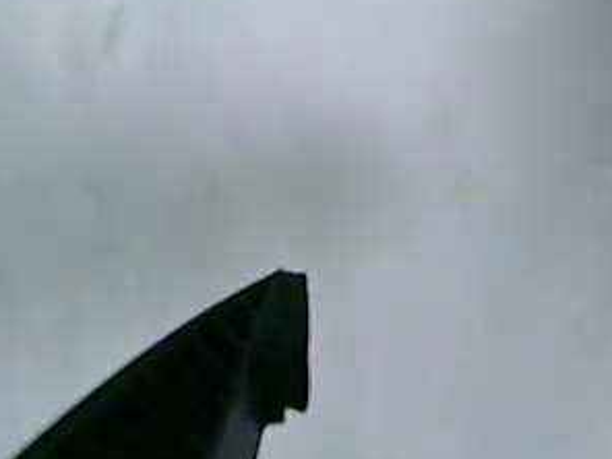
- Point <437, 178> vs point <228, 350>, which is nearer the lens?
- Should be point <228, 350>.
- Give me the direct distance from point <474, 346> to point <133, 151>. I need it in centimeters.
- It comes to 8.5 centimeters.
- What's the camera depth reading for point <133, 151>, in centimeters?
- About 20.7 centimeters from the camera.
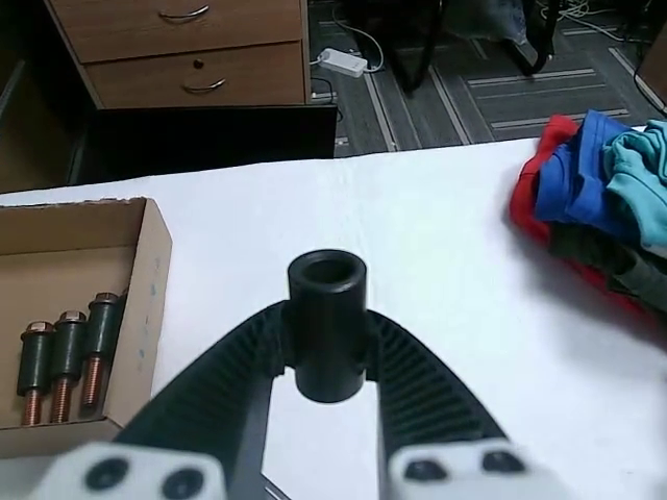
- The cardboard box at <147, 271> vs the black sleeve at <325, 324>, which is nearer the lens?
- Should be the black sleeve.
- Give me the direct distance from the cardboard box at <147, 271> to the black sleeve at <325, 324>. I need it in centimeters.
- It comes to 22.7 centimeters.
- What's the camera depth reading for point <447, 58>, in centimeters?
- About 172.3 centimeters from the camera.
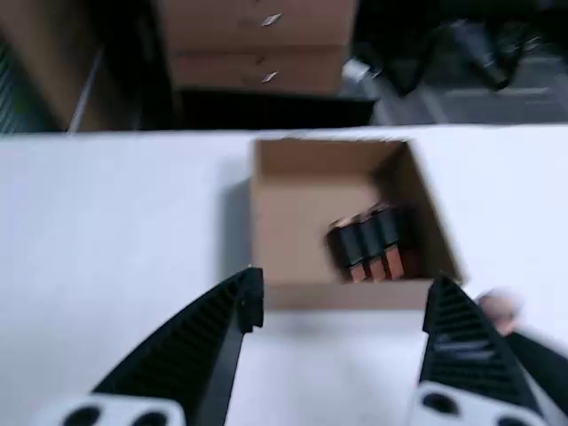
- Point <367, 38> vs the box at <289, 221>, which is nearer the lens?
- Should be the box at <289, 221>.
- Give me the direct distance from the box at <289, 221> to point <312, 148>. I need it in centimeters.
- It comes to 8.3 centimeters.
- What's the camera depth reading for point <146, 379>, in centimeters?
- About 8.3 centimeters from the camera.
